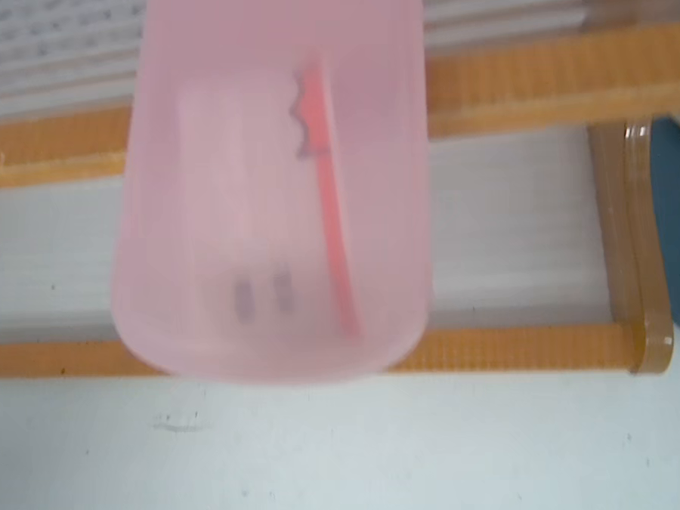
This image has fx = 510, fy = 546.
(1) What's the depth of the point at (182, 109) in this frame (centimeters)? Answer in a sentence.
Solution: From the lens, the point at (182, 109) is about 12.3 cm away.
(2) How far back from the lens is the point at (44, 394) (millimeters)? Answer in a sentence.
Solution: The z-distance from the camera to the point at (44, 394) is 293 mm.
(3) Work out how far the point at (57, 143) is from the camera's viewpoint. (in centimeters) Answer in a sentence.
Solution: The point at (57, 143) has a depth from the camera of 14.1 cm.
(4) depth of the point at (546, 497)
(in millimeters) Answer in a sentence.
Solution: Seen from the camera, the point at (546, 497) lies at a depth of 246 mm.
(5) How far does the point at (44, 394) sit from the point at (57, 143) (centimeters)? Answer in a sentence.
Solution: The point at (44, 394) lies at a distance from the point at (57, 143) of about 21.3 cm.
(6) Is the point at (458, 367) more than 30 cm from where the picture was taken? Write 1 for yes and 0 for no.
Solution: 0
